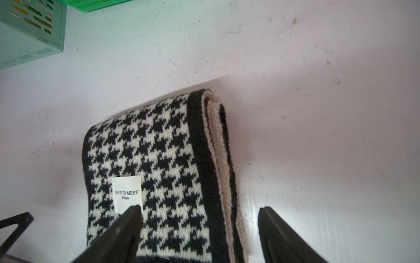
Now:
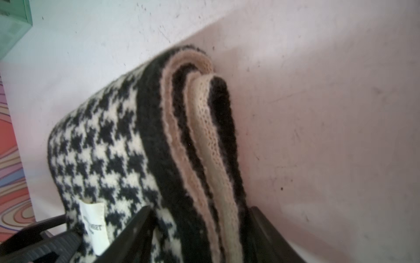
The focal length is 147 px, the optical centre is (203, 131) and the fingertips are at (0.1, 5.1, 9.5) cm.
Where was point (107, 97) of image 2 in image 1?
[161, 108]
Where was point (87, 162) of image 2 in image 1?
[134, 147]
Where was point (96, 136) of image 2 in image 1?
[148, 129]
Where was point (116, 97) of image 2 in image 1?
[168, 107]
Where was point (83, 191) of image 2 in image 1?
[123, 169]
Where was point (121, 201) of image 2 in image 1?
[156, 170]
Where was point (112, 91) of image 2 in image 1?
[164, 105]
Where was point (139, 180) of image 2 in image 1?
[177, 151]
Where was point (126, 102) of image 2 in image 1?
[177, 109]
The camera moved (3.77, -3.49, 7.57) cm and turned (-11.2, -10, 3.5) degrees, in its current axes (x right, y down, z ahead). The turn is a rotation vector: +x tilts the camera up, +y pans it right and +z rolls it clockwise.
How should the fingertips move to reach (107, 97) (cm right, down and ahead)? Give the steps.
In image 1: (161, 108)
Lens distortion: small
Corrected for the turn = (161, 108) rotated by (11.2, 10, -3.5) degrees = (184, 80)
Shift in x = 184 - 107 = 77 px
Pixels from centre = 184 - 203 = -19 px
Depth = (focal length * move right - pixels from centre * move ahead) / shift = (147 * 3.77 - (-19) * 7.57) / 77 = (554.19 - (-143.83)) / 77 = 698.02 / 77 = 9.1 cm
Right of the camera: about -5.9 cm
Down from the camera: about -1.9 cm
Offset = (right, down, depth) - fingertips = (-5.9, -1.9, 9.1) - (0.1, 5.1, 9.5) = (-6.0, -7.0, -0.4) cm
Between the fingers? no
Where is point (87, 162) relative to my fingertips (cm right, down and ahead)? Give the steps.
In image 1: (134, 147)
Lens distortion: small
Corrected for the turn = (134, 147) rotated by (11.2, 10, -3.5) degrees = (164, 121)
Shift in x = 164 - 87 = 77 px
Pixels from centre = 164 - 203 = -39 px
Depth = (focal length * move right - pixels from centre * move ahead) / shift = (147 * 3.77 - (-39) * 7.57) / 77 = (554.19 - (-295.23)) / 77 = 849.42 / 77 = 11.0 cm
Right of the camera = (x - centre x) * depth / focal length = (87 - 203) * 11.0 / 147 = -8.7 cm
Down from the camera = (y - centre y) * depth / focal length = (162 - 131) * 11.0 / 147 = 2.3 cm
Offset = (right, down, depth) - fingertips = (-8.7, 2.3, 11.0) - (0.1, 5.1, 9.5) = (-8.8, -2.8, 1.5) cm
Between the fingers? no
